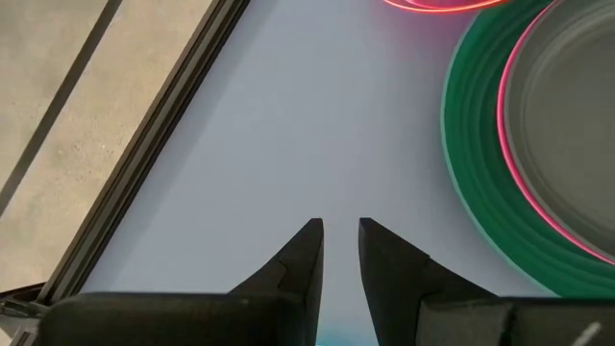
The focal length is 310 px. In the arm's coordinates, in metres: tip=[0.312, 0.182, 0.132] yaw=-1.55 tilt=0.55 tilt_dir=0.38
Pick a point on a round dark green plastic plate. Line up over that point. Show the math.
Round dark green plastic plate: pixel (560, 267)
Spot straight below the gripper: (362, 227)
Gap right in the picture: about 0.121 m
Gap up in the picture: about -0.025 m
Picture right, in the arm's axes = (cos(yaw), sin(yaw)) = (cos(-1.55), sin(-1.55)) = (0.021, -1.000)
Picture up, in the arm's axes = (-sin(yaw), cos(yaw)) = (1.000, 0.021)
Move = gap right * picture right + gap up * picture up = 0.121 * (0.021, -1.000) + (-0.025) * (1.000, 0.021) = (-0.022, -0.122) m
Target = tip + move = (0.312, 0.182) + (-0.022, -0.122) = (0.290, 0.060) m
Distance to move = sqrt((-0.022)^2 + (-0.122)^2) = 0.124 m
Lined up to begin with (within 0.02 m)? 0.124 >= 0.02, so no
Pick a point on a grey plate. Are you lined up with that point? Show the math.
Grey plate: pixel (560, 86)
Spot straight below the gripper: (362, 227)
Gap right in the picture: about 0.130 m
Gap up in the picture: about 0.087 m
Picture right, in the arm's axes = (cos(yaw), sin(yaw)) = (cos(-1.55), sin(-1.55)) = (0.021, -1.000)
Picture up, in the arm's axes = (-sin(yaw), cos(yaw)) = (1.000, 0.021)
Move = gap right * picture right + gap up * picture up = 0.130 * (0.021, -1.000) + 0.087 * (1.000, 0.021) = (0.090, -0.128) m
Target = tip + move = (0.312, 0.182) + (0.090, -0.128) = (0.402, 0.054) m
Distance to move = sqrt(0.090^2 + (-0.128)^2) = 0.156 m
Lined up (within 0.02 m)? 0.156 >= 0.02, so no
